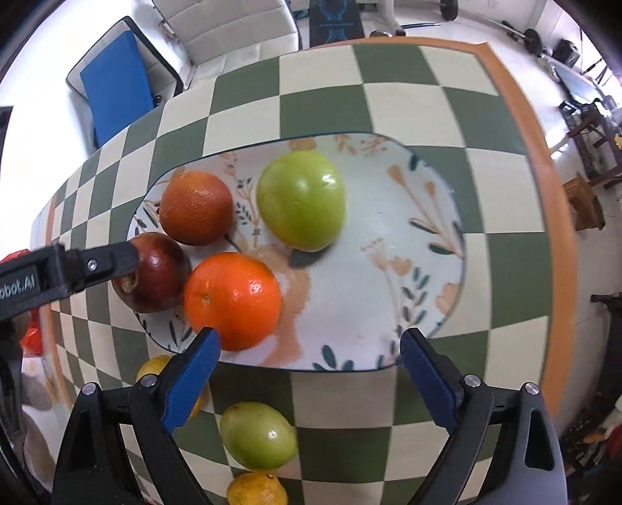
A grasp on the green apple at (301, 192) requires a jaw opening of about 0.05m.
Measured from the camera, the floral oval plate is 0.15m away.
